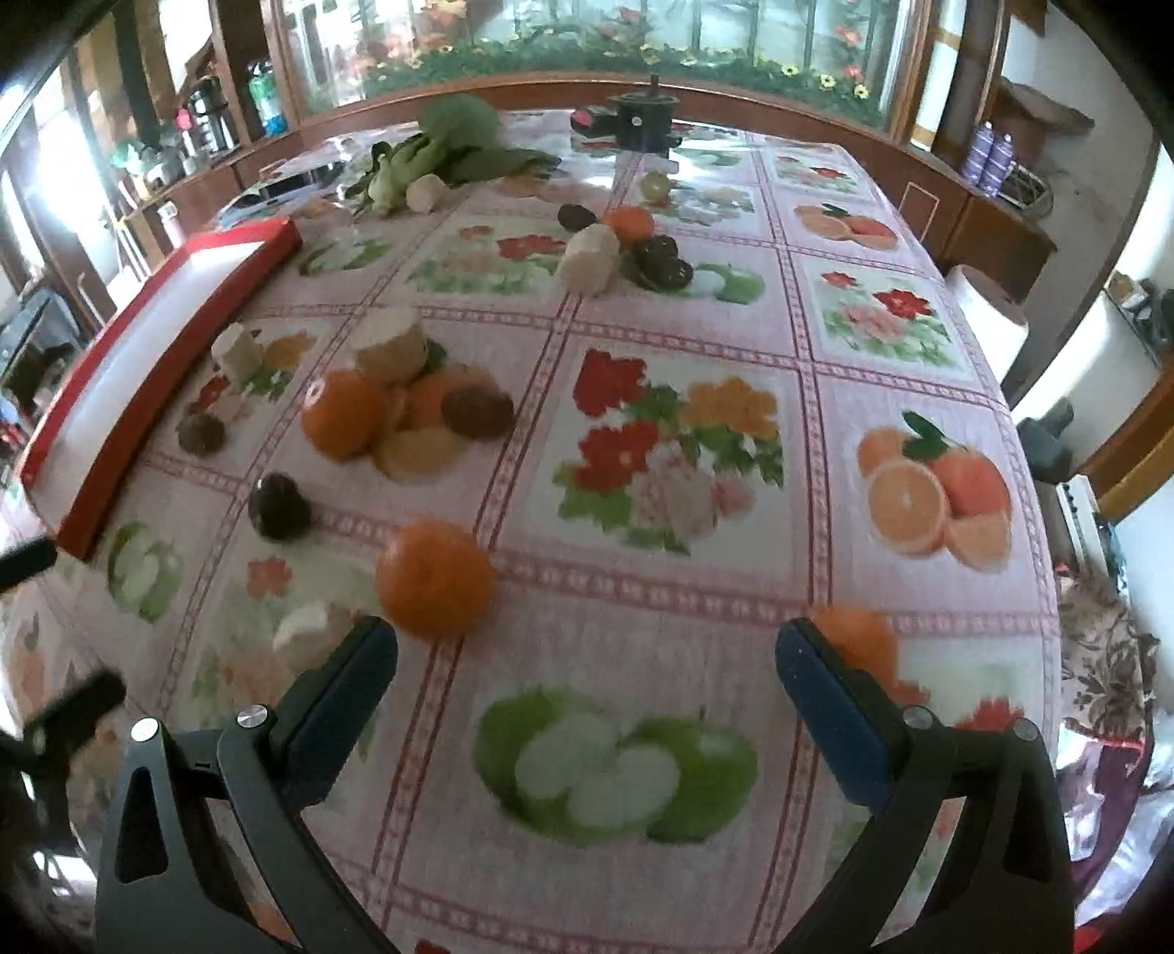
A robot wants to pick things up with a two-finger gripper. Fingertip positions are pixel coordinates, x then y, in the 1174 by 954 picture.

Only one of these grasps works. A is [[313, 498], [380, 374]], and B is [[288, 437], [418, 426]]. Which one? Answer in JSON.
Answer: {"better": "B", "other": "blocked"}

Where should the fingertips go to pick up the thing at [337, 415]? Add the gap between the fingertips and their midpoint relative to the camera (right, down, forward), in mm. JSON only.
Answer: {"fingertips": [[288, 418], [428, 431]], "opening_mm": 75, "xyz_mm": [-98, -28, 171]}

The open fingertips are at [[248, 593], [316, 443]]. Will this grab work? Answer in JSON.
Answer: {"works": false, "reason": "blocked"}

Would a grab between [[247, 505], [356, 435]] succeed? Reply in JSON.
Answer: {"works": false, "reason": "slips"}

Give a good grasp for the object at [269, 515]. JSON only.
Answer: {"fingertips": [[233, 546], [341, 478]]}

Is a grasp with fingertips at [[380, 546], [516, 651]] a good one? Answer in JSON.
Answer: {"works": true}

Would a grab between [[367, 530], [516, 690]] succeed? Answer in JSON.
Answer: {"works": true}

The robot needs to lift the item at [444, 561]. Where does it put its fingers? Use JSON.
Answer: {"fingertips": [[383, 652], [506, 531]]}

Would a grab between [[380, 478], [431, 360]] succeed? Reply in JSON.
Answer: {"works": false, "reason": "misses"}

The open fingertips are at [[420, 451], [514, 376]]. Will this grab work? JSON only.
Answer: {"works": true}

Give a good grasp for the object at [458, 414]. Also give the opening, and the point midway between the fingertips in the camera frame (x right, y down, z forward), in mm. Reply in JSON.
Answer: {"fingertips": [[417, 424], [544, 411]], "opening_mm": 53, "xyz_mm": [-41, -29, 175]}

